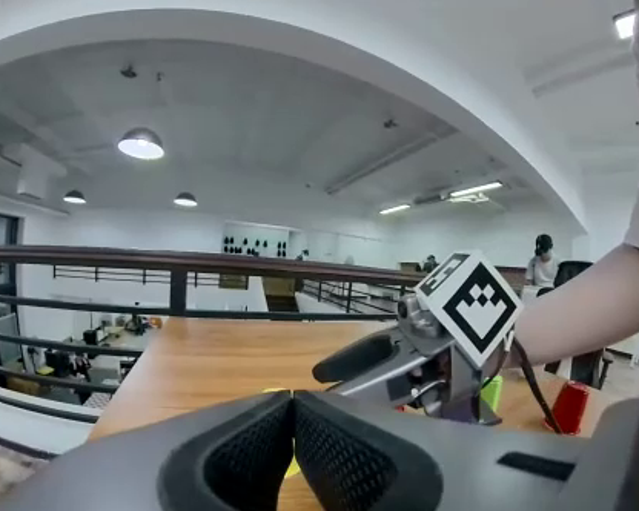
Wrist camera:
What's the distance between the point at <122, 223> and the point at <205, 350>, in feet?
20.6 ft
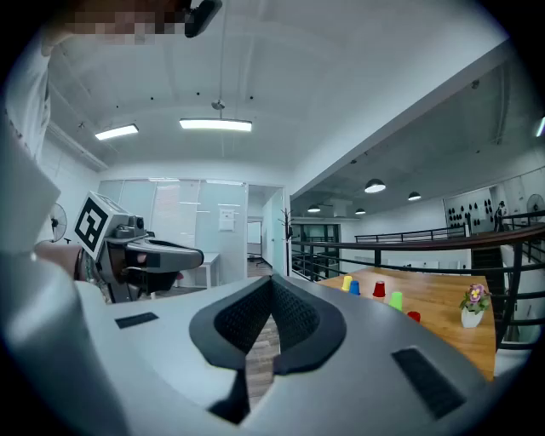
What's the distance between the cups @ <378, 288> and the point at <262, 128>, in feet?
10.9 ft
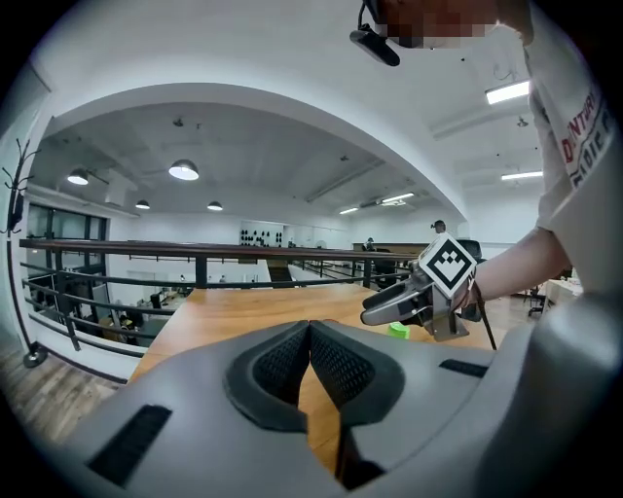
What's the distance between the green cup @ <398, 330> and the point at <275, 160>, in feet?
14.4 ft
